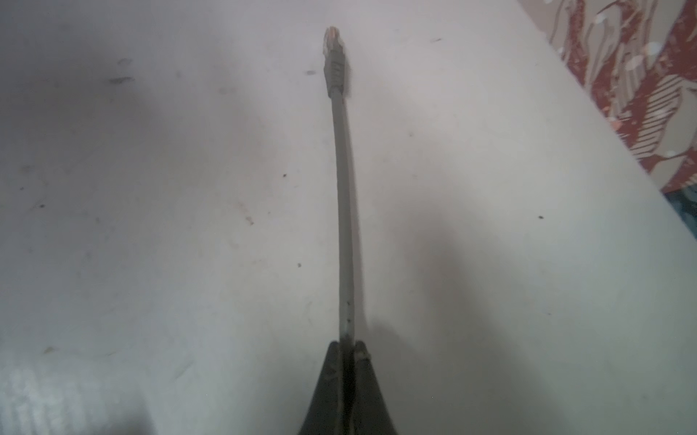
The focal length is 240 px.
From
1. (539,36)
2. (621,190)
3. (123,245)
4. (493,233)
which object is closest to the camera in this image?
(123,245)

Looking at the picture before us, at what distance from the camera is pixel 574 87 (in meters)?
0.242

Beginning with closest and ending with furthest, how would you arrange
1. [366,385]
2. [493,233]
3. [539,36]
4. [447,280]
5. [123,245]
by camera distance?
[366,385], [123,245], [447,280], [493,233], [539,36]

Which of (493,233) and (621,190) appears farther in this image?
(621,190)

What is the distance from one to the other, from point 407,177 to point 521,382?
0.119 meters

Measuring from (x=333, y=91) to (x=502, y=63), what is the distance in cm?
17.2

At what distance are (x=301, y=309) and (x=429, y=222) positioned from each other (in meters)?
0.084

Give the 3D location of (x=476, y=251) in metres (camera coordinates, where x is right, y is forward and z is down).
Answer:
(0.077, 0.146, 0.021)

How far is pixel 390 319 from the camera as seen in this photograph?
0.119 meters

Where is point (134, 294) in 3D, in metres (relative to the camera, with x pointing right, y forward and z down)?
(-0.081, 0.093, 0.029)

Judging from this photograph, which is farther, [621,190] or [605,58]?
[605,58]

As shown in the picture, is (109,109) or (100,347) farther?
(109,109)

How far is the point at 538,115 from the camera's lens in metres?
0.210

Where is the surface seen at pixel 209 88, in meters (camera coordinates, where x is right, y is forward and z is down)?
(-0.073, 0.129, -0.062)

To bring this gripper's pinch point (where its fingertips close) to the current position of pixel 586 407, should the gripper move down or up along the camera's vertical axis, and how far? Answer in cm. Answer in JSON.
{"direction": "down", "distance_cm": 5.0}

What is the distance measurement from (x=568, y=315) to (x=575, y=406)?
45 millimetres

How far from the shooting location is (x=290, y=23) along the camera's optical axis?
16.0cm

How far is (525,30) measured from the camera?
0.248 metres

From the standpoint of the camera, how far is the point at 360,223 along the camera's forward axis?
13.0 cm

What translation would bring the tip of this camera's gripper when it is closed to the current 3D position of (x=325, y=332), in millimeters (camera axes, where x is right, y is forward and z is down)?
(-9, 14, -1)

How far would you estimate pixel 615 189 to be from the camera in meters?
0.209

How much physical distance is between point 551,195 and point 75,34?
298 millimetres

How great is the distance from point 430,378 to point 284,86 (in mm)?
164

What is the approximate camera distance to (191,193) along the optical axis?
11.0cm

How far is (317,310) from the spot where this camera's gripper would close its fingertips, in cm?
2.3

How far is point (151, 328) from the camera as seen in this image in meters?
0.092

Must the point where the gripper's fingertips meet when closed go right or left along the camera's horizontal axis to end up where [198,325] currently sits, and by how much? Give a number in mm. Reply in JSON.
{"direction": "left", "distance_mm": 57}
